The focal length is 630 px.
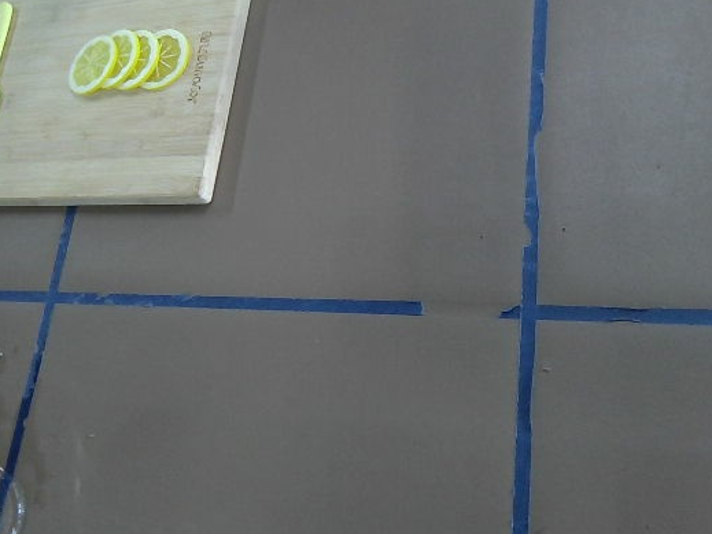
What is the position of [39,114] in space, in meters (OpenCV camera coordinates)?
(-0.294, -0.141, 0.595)

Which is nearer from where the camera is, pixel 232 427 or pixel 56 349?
pixel 232 427

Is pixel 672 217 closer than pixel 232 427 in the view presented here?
Yes

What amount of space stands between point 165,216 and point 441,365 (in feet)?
0.87

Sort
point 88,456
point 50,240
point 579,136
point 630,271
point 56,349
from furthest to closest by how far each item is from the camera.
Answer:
point 50,240, point 56,349, point 88,456, point 579,136, point 630,271

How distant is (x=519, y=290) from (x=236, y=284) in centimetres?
21.4

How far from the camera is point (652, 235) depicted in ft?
1.33

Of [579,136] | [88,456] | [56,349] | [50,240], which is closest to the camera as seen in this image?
[579,136]

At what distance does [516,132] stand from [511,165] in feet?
0.09

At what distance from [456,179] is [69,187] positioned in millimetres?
336

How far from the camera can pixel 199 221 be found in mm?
522

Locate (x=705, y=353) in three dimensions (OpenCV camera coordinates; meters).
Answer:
(0.210, 0.052, 0.377)

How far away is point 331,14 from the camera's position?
543 mm

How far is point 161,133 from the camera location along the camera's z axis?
0.54 metres

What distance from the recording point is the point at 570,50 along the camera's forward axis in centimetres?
46.3

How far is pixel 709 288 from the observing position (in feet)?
1.27

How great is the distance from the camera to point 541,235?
430mm

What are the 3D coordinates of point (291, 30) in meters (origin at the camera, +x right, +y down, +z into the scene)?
(-0.056, -0.204, 0.552)

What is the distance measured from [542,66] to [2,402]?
1.666 ft

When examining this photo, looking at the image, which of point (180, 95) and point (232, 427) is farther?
point (180, 95)

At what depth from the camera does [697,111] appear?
1.379ft

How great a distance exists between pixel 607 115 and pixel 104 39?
0.44 metres

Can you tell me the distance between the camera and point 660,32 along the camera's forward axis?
17.52 inches
